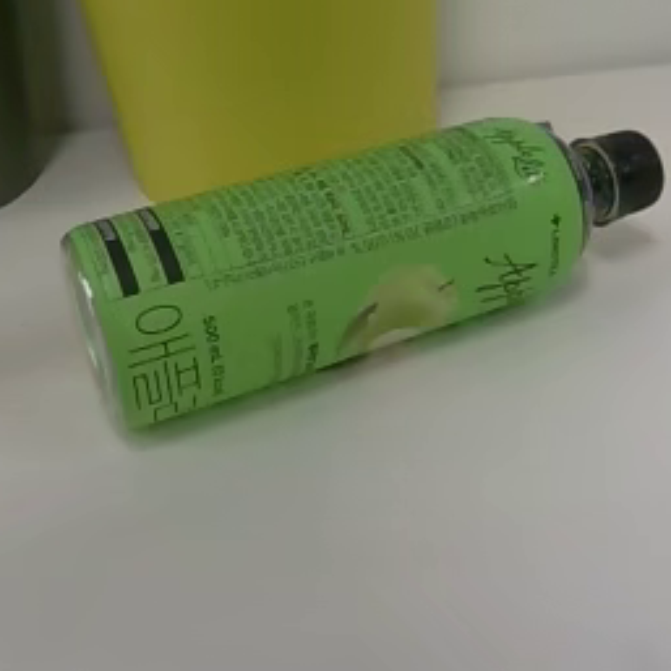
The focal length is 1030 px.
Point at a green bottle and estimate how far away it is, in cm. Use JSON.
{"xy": [186, 304], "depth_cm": 28.9}
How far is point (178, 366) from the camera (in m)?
0.291
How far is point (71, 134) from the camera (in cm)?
63.3
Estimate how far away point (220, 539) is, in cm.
26.5
